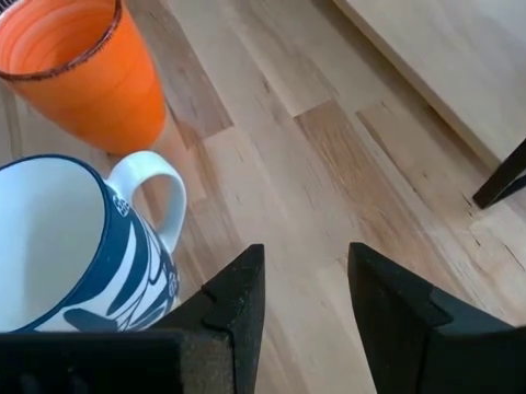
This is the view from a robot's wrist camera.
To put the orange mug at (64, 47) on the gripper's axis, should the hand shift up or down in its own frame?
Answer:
Move the gripper up.
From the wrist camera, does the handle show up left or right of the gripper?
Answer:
Looks like left.
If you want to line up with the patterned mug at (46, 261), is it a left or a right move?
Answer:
Left, no doubt.
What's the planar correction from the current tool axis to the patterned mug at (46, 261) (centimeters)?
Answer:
Move 12.7 centimetres left and 3.7 centimetres down.
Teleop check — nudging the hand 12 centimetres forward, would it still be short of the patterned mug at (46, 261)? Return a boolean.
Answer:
False
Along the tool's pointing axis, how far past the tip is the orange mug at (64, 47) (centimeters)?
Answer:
18.0 centimetres more.
